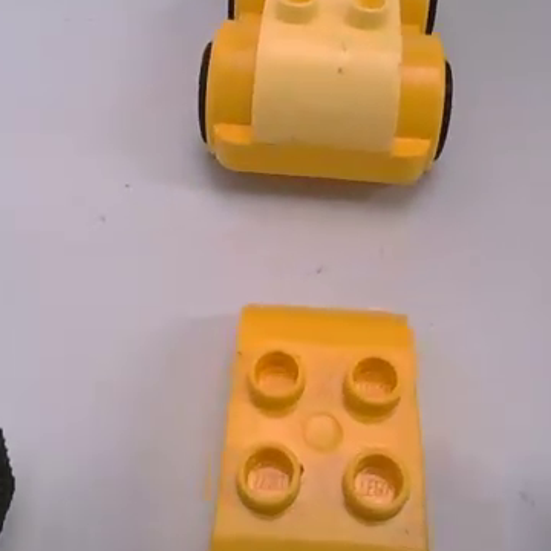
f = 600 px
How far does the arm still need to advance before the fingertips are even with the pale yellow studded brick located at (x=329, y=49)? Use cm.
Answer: 6.6 centimetres
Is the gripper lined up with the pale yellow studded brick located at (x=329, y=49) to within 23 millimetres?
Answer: no
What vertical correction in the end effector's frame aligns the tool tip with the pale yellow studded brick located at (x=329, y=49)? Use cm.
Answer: 5.2 centimetres up
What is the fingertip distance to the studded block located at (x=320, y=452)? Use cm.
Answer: 0.4 centimetres
